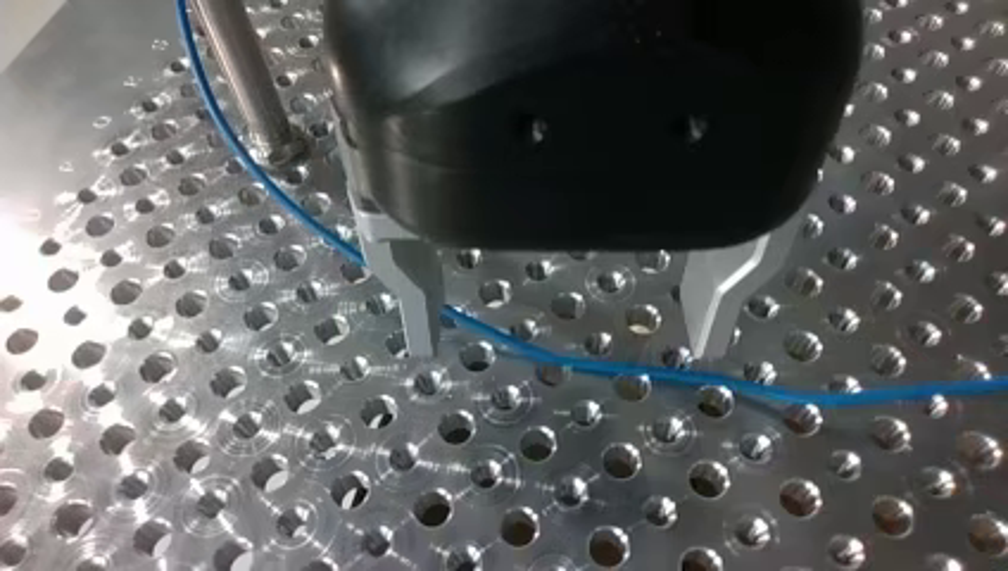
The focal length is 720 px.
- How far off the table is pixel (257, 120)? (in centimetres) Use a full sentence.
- Relative to the table, the height of pixel (257, 120) is 1.6 centimeters.
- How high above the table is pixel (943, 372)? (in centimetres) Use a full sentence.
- Relative to the table, the height of pixel (943, 372) is 0.0 centimeters.
